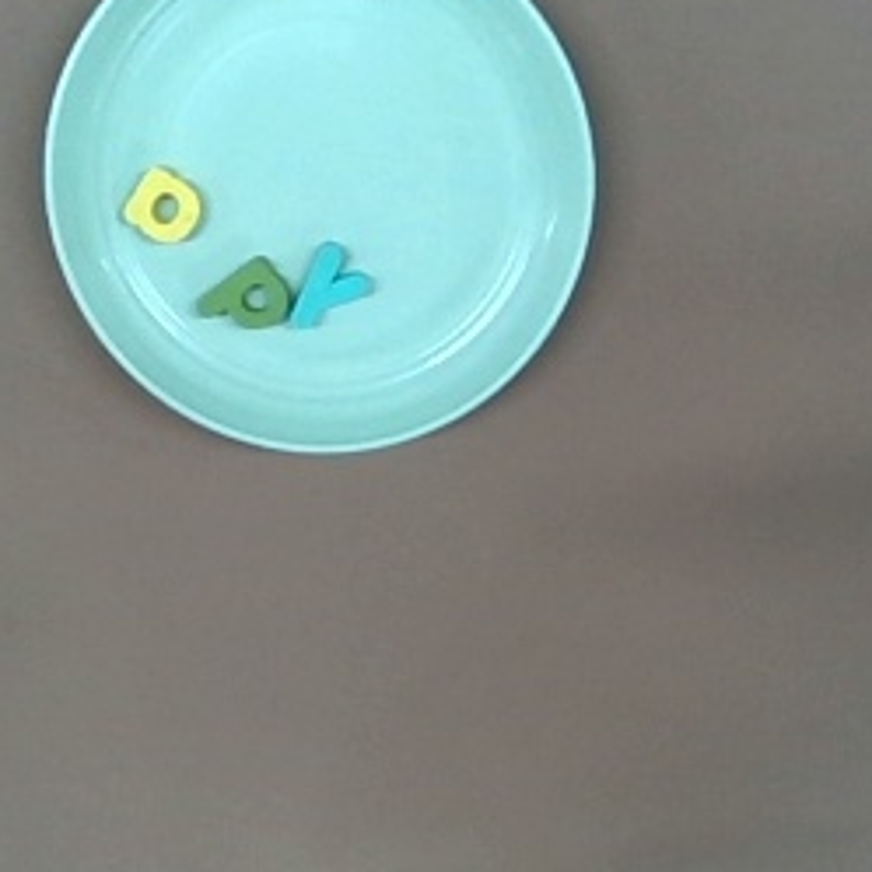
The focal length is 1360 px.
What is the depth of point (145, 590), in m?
0.566
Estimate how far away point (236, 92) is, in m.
0.496
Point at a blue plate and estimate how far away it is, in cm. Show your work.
Location: (337, 68)
Opposite edges: (47, 175), (593, 175)
Span in the image = 593 - 47 = 546 px
Physical span ≈ 19.7 cm
Depth = focal length * physical span / span in the image = 1360 * 19.7 / 546 = 49.1 cm
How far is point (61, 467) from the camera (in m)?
0.548
